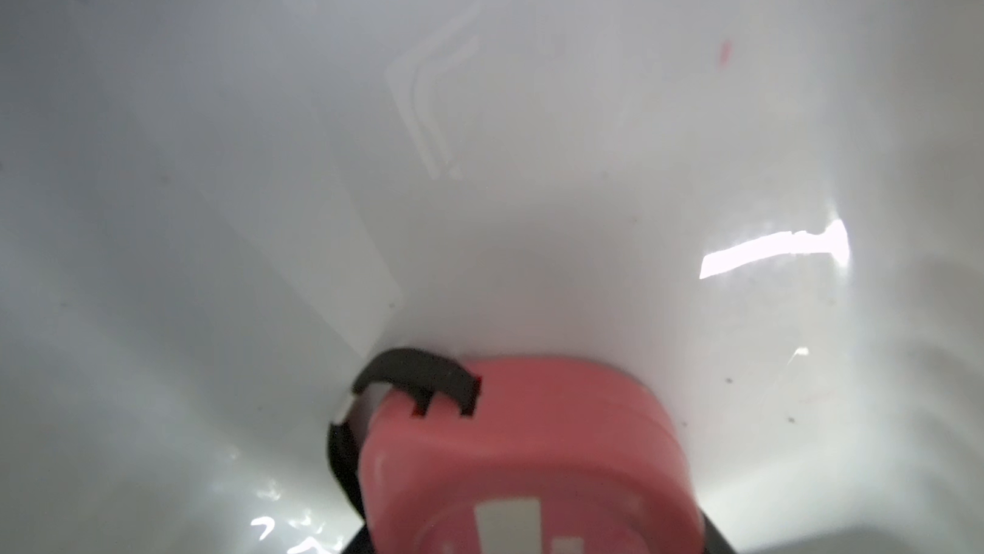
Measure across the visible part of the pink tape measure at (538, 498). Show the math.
True span ≈ 5.4 cm
Edge pixels: (362, 495), (694, 502)
Span in pixels = √((694 − 362)² + (502 − 495)²) = 332 px
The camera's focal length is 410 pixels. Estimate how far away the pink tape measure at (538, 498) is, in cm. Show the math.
Distance = focal length × true span / span in pixels = 410 × 5.4 / 332 = 6.7 cm
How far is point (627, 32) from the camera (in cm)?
4.7
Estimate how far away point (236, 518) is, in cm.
9.8
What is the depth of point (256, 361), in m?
0.077
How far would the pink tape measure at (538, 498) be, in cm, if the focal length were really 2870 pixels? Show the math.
Distance = focal length × true span / span in pixels = 2870 × 5.4 / 332 = 46.7 cm
